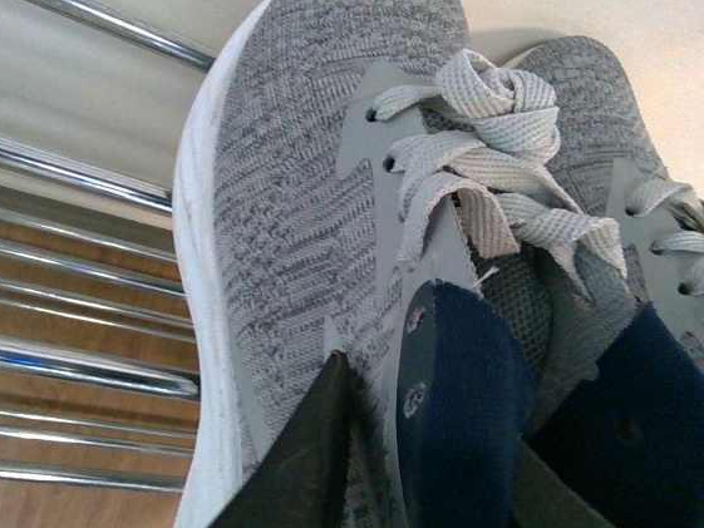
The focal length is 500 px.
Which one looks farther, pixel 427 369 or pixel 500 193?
pixel 500 193

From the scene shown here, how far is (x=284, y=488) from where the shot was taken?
6.2 cm

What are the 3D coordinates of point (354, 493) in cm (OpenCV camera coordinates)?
(0.0, 3.6, 7.9)

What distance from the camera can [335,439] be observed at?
71 millimetres

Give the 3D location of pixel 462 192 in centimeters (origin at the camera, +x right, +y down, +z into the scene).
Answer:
(1.9, -1.3, 8.8)

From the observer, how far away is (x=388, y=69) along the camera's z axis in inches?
4.79

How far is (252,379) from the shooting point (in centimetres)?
10.4

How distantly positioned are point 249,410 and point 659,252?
4.57 inches

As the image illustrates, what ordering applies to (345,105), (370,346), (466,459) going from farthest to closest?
(345,105), (370,346), (466,459)

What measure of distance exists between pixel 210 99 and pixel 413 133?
0.239ft

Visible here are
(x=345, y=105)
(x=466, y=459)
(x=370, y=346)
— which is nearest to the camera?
(x=466, y=459)

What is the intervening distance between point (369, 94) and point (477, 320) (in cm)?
6.7

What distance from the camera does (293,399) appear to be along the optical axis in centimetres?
9.7

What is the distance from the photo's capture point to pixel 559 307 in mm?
100

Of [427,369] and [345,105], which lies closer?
[427,369]

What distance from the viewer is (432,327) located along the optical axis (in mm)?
71

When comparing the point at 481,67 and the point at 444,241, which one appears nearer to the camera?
the point at 444,241

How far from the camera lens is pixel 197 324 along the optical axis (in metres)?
0.127

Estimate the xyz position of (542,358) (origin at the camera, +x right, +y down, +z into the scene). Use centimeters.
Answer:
(3.9, 1.9, 10.2)

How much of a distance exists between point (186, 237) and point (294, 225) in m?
0.038

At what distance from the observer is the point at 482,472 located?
62 mm

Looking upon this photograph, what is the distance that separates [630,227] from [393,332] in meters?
0.101
